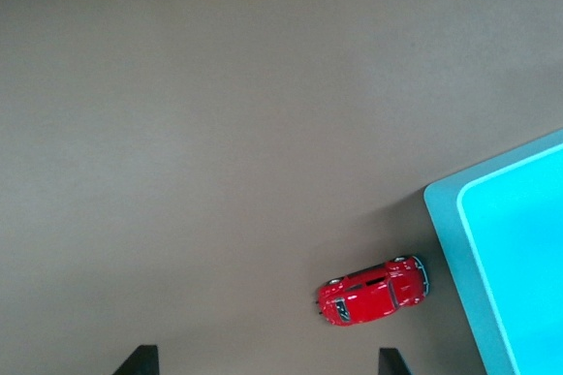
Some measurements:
1. Compared with 0.09 m, is the toy wider?
No
2. Someone wants to drag the blue box at (519,217) to the toy. Do they drag it right or left in the picture?
left
3. Relative to where the blue box at (519,217) is in the frame, is the toy up or down?
down
